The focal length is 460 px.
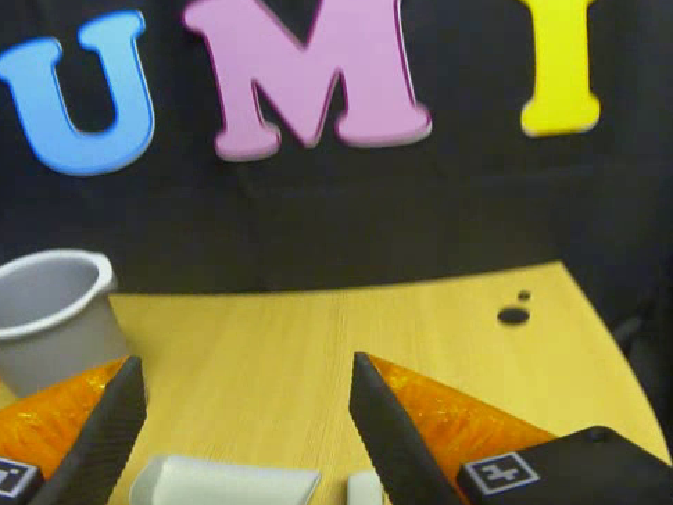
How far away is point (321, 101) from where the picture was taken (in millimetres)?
475

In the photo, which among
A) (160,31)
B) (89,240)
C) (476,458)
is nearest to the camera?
(476,458)

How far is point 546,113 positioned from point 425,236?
23.8 cm

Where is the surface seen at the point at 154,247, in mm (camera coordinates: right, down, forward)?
(-267, -2, 619)

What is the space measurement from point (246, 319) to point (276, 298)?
6.0 centimetres

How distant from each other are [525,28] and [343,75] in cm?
22.6

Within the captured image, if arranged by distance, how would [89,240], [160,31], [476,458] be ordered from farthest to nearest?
1. [89,240]
2. [160,31]
3. [476,458]

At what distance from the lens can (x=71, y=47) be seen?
43.0cm

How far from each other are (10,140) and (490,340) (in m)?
0.744

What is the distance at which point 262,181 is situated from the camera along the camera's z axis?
54.1cm

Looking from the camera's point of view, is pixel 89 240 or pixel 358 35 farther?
pixel 89 240

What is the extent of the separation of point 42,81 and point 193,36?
0.241m

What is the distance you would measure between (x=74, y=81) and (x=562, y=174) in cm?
65.5

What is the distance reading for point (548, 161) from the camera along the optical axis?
1.671 feet

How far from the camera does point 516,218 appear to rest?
56.4 cm

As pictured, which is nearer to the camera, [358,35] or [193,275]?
[358,35]

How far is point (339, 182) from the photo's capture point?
0.539 metres

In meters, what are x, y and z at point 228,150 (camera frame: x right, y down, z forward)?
(-0.131, -0.140, 0.515)

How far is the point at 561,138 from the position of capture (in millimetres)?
489

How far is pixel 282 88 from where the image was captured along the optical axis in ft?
1.528

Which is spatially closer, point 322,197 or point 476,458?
point 476,458

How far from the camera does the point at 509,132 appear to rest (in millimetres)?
489

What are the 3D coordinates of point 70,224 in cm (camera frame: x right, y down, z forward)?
(-41.3, -3.8, 60.4)
